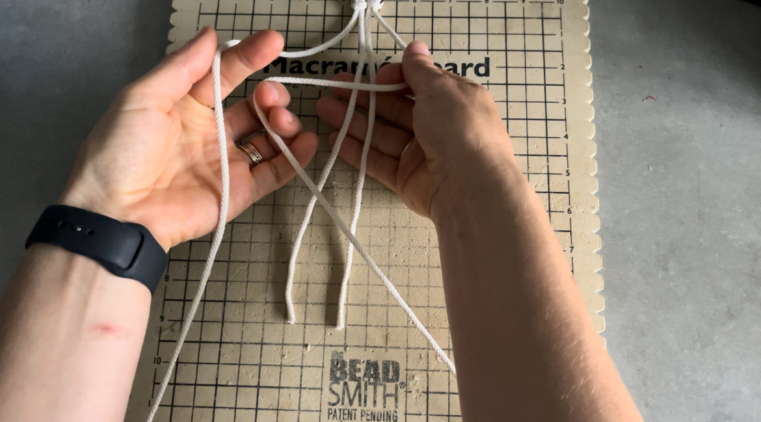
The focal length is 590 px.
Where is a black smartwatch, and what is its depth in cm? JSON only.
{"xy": [103, 242], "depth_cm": 28.4}
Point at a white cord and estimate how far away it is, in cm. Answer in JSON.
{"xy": [363, 171], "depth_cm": 35.9}
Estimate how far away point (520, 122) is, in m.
0.376
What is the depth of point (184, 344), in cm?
35.1
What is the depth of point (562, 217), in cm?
36.4
